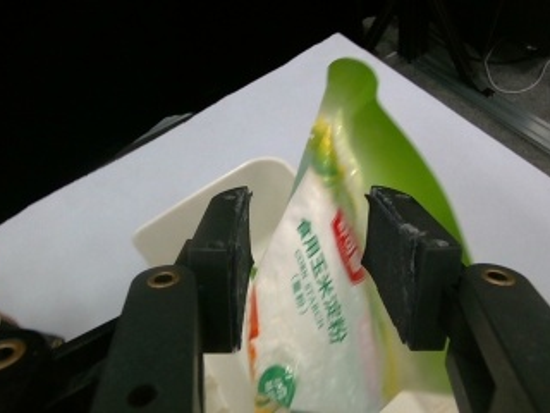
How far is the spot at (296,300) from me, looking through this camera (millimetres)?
209
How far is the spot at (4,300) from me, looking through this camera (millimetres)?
384
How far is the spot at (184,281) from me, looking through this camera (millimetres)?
71
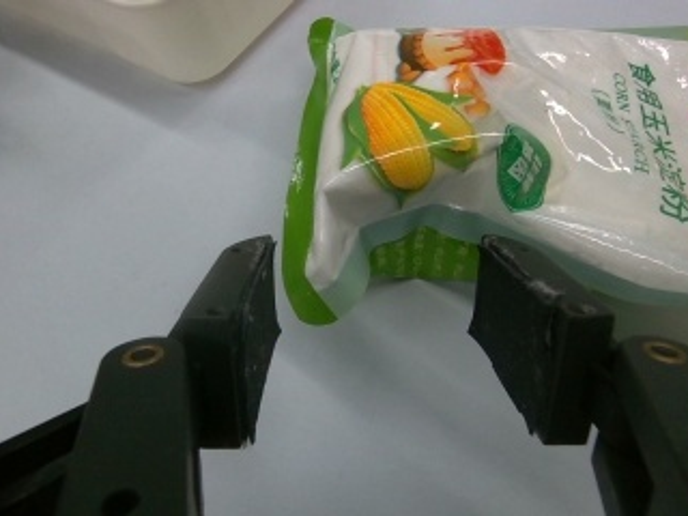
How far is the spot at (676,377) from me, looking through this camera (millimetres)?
62
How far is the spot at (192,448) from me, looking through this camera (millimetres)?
54
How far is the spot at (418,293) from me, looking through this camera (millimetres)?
163
